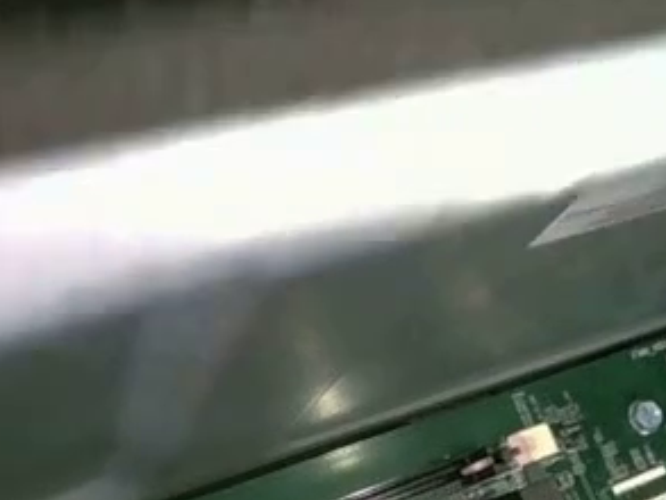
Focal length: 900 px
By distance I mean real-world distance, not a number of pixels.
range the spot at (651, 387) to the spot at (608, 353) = 0.013 m
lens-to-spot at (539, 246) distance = 0.097 m
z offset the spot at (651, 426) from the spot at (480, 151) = 0.170 m
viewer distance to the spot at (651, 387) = 0.209 m
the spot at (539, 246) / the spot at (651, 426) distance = 0.123 m
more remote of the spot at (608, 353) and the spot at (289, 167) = The spot at (608, 353)
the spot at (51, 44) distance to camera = 0.029 m
